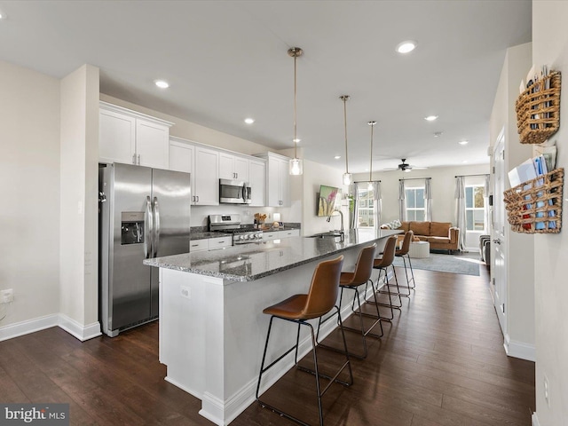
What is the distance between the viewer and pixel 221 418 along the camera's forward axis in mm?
1770

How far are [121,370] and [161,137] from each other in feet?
9.18

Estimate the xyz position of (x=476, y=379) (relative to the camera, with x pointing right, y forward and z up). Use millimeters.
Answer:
(1511, 2260, -1309)

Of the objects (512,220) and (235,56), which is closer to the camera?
(512,220)

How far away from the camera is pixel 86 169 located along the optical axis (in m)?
3.00

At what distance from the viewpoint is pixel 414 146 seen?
6609mm

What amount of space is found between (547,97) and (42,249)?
14.4ft

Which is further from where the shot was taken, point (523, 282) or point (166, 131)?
point (166, 131)

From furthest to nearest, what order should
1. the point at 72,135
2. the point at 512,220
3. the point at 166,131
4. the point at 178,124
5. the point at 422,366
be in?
the point at 178,124 → the point at 166,131 → the point at 72,135 → the point at 422,366 → the point at 512,220

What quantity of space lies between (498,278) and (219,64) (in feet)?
13.3

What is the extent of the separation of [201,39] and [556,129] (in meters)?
2.56

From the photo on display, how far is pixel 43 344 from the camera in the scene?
2.82 metres

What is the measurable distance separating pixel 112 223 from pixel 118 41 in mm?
1754

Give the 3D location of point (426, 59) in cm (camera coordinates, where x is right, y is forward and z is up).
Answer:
(140, 282, 151)

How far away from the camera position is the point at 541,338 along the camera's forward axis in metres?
1.53

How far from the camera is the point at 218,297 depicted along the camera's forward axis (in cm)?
178

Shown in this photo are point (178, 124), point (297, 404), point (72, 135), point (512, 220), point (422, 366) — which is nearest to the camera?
point (512, 220)

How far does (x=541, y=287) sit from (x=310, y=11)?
2319 mm

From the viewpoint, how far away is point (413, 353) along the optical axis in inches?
105

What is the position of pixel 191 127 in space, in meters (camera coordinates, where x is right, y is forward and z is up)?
(-1.57, 4.86, 1.45)

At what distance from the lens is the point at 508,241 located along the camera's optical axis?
8.75ft

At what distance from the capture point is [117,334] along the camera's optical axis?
3.07 meters

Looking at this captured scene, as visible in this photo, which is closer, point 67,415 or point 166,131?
point 67,415
